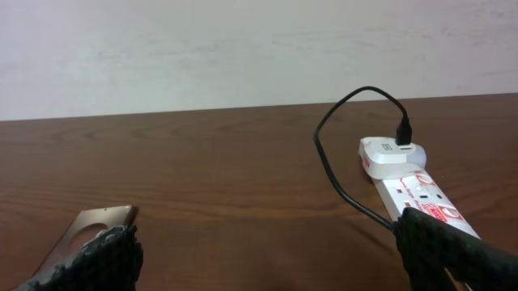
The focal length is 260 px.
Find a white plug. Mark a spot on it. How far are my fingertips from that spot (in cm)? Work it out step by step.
Where the fingertips would meet: pixel (256, 240), depth ≈ 9.5 cm
White plug: pixel (392, 161), depth ≈ 31.2 cm
Ahead = object depth − fingertip depth = 31.2 − 9.5 = 21.7 cm
Right of the fingertips ≈ 16.3 cm
Down from the fingertips ≈ -1.5 cm
Total distance = √(ahead² + right² + down²) = √(21.7² + 16.3² + (-1.5)²) = 27.2 cm
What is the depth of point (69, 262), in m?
0.067
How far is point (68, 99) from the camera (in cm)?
64.6
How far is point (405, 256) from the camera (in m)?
0.087
